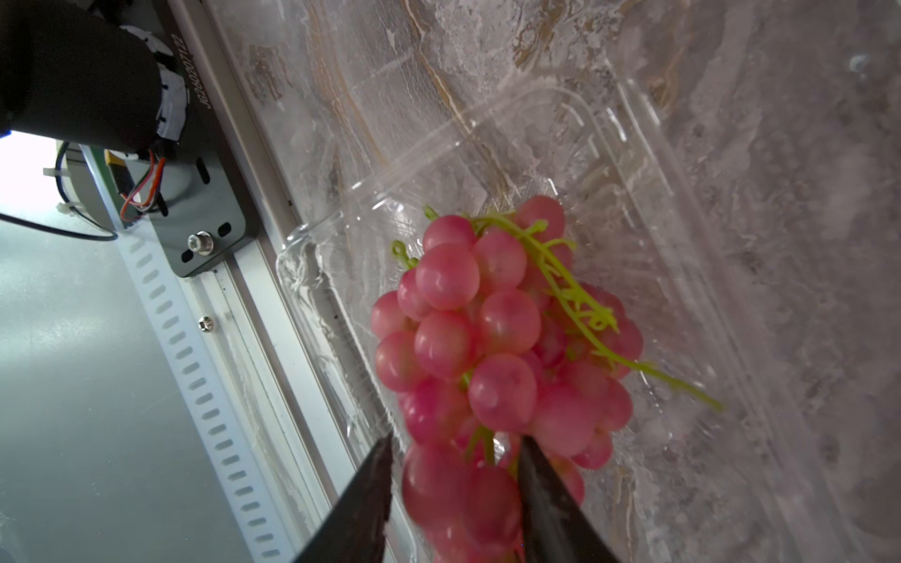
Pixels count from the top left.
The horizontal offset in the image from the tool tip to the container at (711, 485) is 11.9 cm to the right.
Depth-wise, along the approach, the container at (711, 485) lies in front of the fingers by 2.8 cm.
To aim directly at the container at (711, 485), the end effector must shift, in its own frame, down.
